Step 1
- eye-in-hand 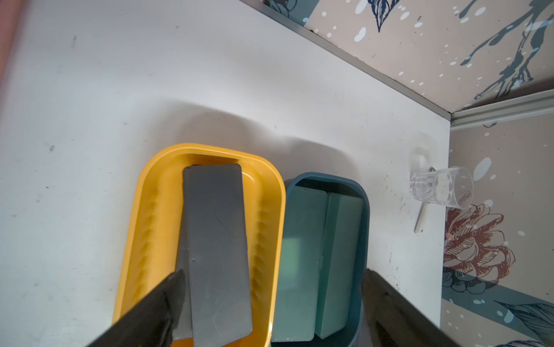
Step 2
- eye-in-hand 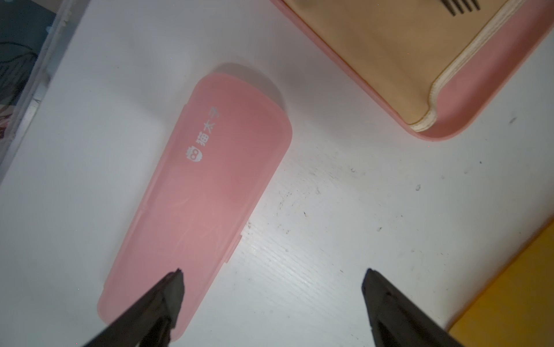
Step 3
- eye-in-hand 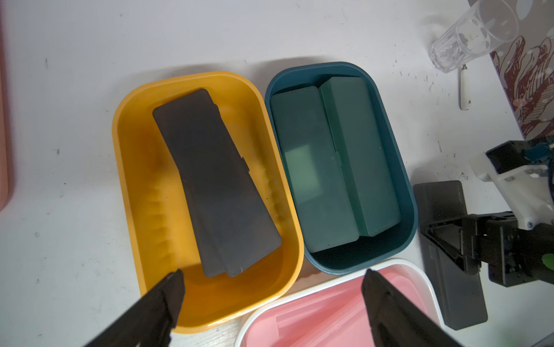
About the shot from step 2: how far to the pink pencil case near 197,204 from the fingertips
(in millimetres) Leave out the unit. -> 82
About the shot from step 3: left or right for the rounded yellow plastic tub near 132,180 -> left
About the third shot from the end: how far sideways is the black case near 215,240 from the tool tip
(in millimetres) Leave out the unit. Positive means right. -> -66
